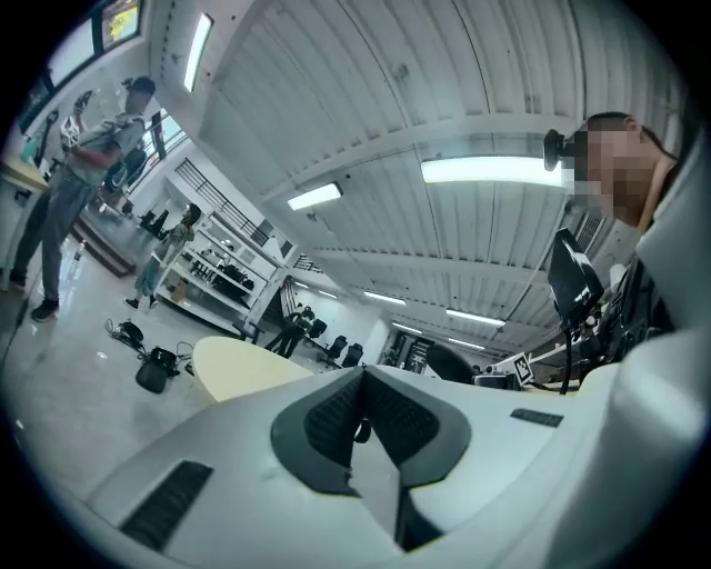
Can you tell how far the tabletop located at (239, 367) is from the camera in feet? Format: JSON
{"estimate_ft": 2.3}
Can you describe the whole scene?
A white gripper with dark jaws fills the bottom of a round fisheye view of a bright, workshop-like room. A person with a blurred face is close by on the right, while other people stand further back on the left and near the middle. There are white shelves, black chairs, dark items on the shiny floor and long lights on a ribbed white ceiling.
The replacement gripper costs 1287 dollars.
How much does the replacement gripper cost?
The replacement gripper costs 1287 dollars.
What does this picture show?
It is a fisheye view over a gripper with dark jaws, looking out into a large indoor workspace with several people in it.
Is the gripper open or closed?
Partly open
